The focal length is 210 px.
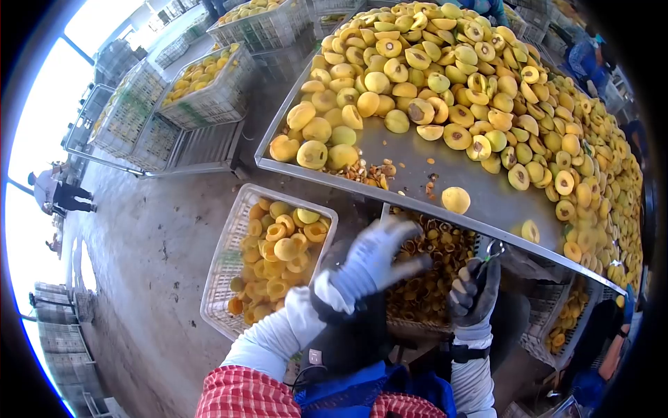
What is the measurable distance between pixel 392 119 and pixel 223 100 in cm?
74.9

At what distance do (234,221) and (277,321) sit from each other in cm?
49.0

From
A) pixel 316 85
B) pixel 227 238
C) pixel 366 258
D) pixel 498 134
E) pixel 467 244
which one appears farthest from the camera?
pixel 227 238

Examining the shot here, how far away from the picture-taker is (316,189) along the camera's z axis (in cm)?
91.8

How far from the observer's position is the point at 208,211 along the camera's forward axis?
39.59 inches

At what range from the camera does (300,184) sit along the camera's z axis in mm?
926

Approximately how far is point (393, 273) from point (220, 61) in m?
1.075

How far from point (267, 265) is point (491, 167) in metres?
0.694

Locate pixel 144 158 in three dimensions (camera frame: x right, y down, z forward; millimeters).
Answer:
(-1068, -328, 828)

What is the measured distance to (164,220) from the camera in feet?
3.656

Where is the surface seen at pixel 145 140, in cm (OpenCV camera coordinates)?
(-104.1, -42.5, 78.7)

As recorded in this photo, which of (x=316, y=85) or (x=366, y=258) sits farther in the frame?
(x=316, y=85)

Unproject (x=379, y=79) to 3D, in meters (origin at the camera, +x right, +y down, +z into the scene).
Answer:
(0.122, -0.355, 0.460)

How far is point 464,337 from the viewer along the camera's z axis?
0.860 feet

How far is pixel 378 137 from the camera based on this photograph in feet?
1.674

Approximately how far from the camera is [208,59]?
2.494 ft

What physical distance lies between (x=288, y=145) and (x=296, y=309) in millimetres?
358

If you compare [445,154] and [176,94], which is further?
[176,94]

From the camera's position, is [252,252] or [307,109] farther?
[252,252]

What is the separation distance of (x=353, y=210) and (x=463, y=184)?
20.88 inches

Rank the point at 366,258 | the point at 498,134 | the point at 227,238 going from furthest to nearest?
1. the point at 227,238
2. the point at 498,134
3. the point at 366,258

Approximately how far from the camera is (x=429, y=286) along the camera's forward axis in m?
0.604

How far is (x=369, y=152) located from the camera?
1.634ft
